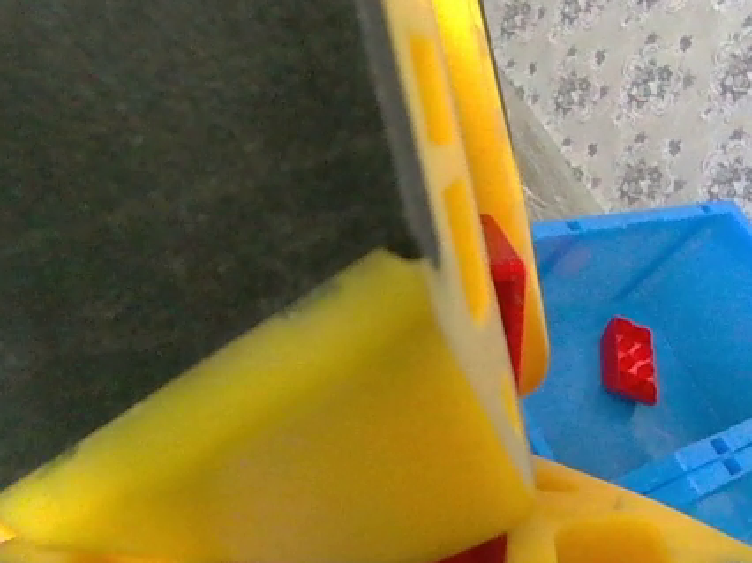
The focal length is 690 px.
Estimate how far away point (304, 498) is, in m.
0.047
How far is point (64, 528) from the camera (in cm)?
4.6
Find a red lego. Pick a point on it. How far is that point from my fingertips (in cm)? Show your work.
Where the fingertips would meet: pixel (363, 491), depth ≈ 9.3 cm
Red lego: pixel (625, 343), depth ≈ 50.0 cm
Forward = object depth - fingertip depth = 50.0 - 9.3 = 40.7 cm
Right of the fingertips ≈ 19.6 cm
Down from the fingertips ≈ 4.7 cm
Total distance = √(forward² + right² + down²) = √(40.7² + 19.6² + 4.7²) = 45.4 cm
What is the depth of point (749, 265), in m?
0.486
